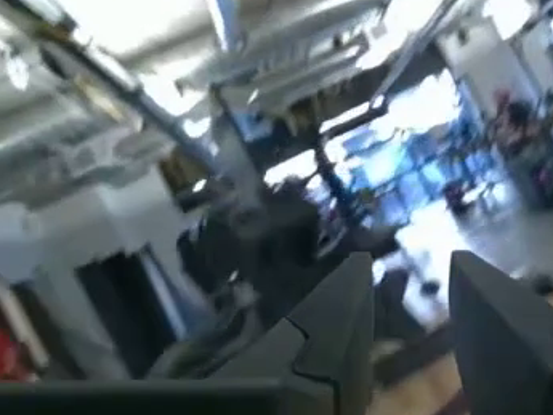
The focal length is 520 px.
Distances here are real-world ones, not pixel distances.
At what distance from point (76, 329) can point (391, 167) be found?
3436 mm

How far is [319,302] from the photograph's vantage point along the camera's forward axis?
0.264 feet

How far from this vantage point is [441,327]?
2.618 ft

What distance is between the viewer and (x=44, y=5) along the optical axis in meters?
1.749

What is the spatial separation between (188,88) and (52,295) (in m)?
2.577

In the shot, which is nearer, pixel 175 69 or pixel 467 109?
pixel 175 69

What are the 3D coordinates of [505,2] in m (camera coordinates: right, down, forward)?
(2.171, -1.952, 4.579)

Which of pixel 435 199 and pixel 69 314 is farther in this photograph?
pixel 69 314

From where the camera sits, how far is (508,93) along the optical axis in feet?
15.334

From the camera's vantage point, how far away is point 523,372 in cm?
6.7

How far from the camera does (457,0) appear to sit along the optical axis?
14.895ft

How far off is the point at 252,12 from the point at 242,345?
3.461 metres

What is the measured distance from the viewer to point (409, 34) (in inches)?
191.72

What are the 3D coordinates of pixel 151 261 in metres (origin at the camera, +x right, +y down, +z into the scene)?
(-1.227, 0.546, 5.597)

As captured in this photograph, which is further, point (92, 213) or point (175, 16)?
point (92, 213)

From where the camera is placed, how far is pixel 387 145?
493.9 cm

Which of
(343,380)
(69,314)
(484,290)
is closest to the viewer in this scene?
(343,380)

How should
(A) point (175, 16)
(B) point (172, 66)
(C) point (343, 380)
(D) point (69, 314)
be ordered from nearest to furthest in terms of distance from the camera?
1. (C) point (343, 380)
2. (A) point (175, 16)
3. (B) point (172, 66)
4. (D) point (69, 314)

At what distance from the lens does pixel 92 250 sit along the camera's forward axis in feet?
18.739

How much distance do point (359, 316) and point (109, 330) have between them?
19.304 ft

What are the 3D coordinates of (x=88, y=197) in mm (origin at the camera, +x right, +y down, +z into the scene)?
(-1891, -108, 5769)

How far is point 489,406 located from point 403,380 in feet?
2.334

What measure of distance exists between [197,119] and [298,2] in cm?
129.0
